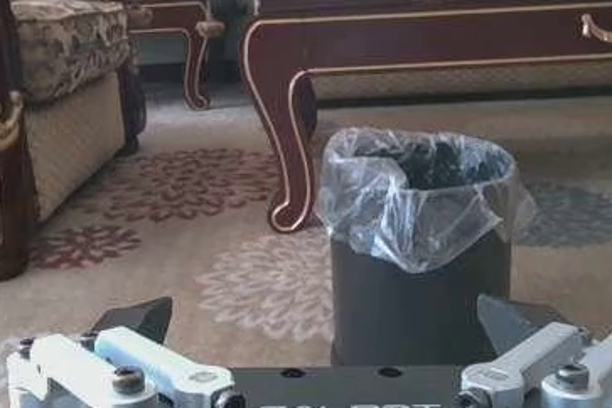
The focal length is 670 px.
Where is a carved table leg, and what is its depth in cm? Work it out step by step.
Pixel: (268, 56)
Endpoints: (265, 25), (301, 228)
Size in the image = √((301 − 265)² + (228 − 25)²) = 206 px
Physical size ≈ 39.6 cm
Depth = focal length × physical size / size in the image = 670 × 39.6 / 206 = 128.8 cm
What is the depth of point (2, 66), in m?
1.115
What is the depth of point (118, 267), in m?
1.188
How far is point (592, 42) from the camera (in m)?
1.194
